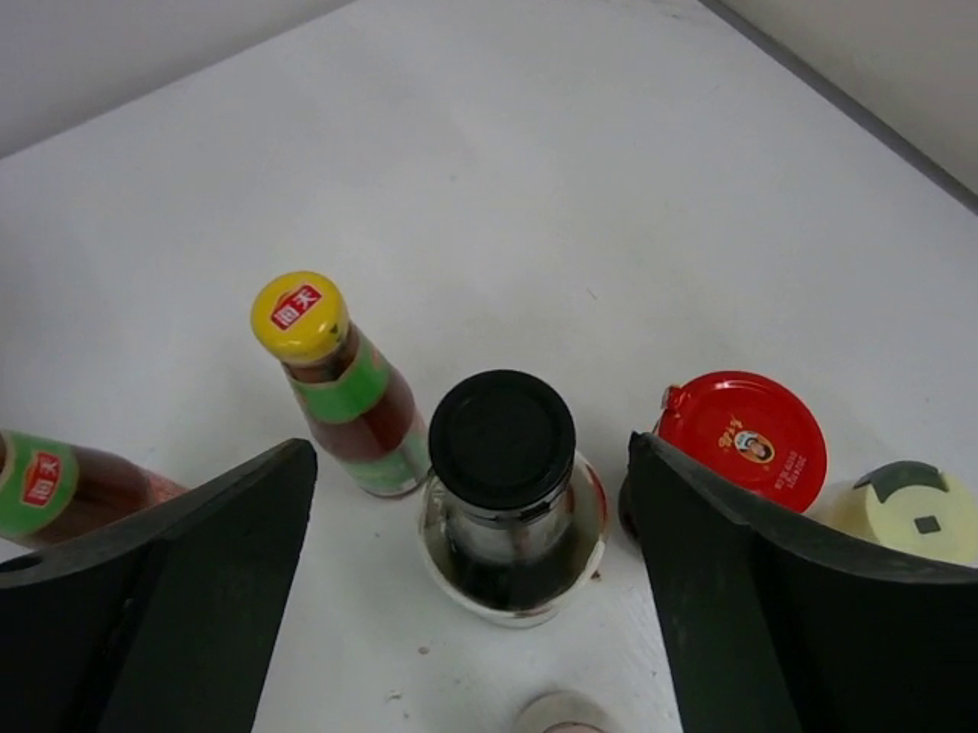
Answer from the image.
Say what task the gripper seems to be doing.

It seems to be about to grasp, or to be releasing, the black-lidded container between its fingers.

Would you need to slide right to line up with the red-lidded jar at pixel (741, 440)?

Yes

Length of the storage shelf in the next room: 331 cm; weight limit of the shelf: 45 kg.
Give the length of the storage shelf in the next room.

The storage shelf in the next room is 331 cm long.

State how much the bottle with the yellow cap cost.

I can't tell from the photo what the yellow-capped bottle cost.

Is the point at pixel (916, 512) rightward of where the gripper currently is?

Yes

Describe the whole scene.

A camera looks down at a white surface holding several bottles and jars, with two dark gripper fingers reaching in from the bottom. A container with a black lid is between the fingers, with sauce bottles with green labels to the left. A red-lidded jar and a pale yellow item with dark patches are to the right.

